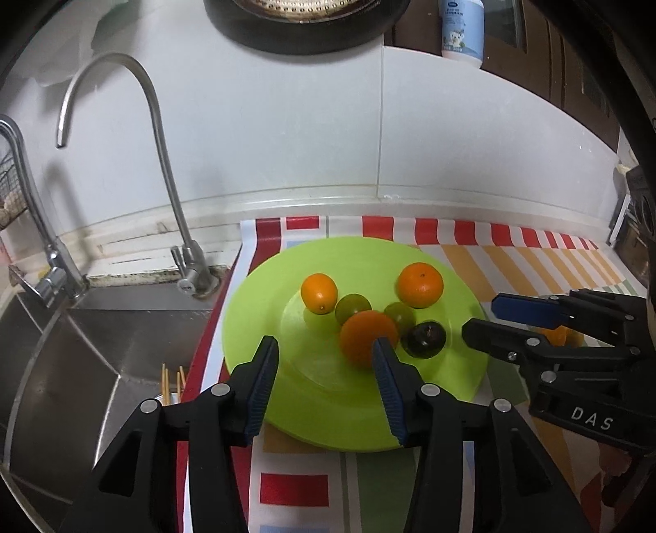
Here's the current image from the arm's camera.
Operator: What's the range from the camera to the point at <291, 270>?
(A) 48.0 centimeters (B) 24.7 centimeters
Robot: B
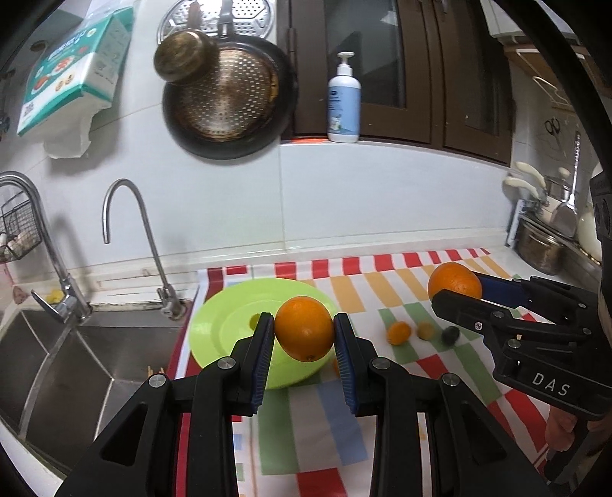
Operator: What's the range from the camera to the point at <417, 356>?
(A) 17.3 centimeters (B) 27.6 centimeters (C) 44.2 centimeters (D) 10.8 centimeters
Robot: B
